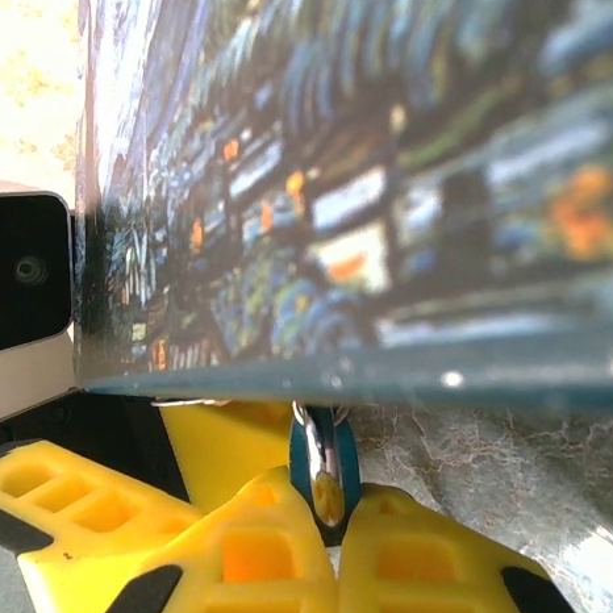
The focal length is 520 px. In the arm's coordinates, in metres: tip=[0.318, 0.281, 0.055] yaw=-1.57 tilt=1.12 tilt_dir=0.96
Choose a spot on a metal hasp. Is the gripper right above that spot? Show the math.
Metal hasp: pixel (324, 450)
Going straight down, the gripper lands at: (489, 475)
Error right in the picture: about 0.009 m, after correcting for the viewing angle (in raw pixels, the point is left of the landing spot)
Error up in the picture: about 0.011 m
Picture right, in the arm's axes = (cos(yaw), sin(yaw)) = (cos(-1.57), sin(-1.57)) = (0.001, -1.000)
Picture up, in the arm's axes = (-sin(yaw), cos(yaw)) = (1.000, 0.001)
Move = error right * picture right + error up * picture up = 0.009 * (0.001, -1.000) + 0.011 * (1.000, 0.001) = (0.011, -0.009) m
Target = tip + move = (0.318, 0.281) + (0.011, -0.009) = (0.329, 0.272) m
Length of the move = sqrt(0.011^2 + (-0.009)^2) = 0.014 m
Lined up (within 0.02 m)? 0.014 < 0.02, so yes
